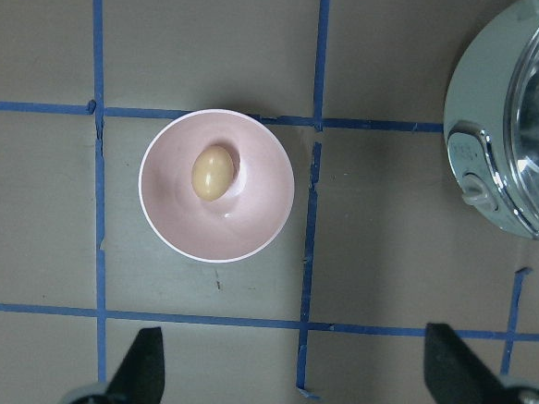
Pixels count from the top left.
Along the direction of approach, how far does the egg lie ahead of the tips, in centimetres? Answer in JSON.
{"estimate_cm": 27.7}
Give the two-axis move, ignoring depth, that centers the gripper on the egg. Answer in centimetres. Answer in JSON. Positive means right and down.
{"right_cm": -6.0, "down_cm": -3.7}
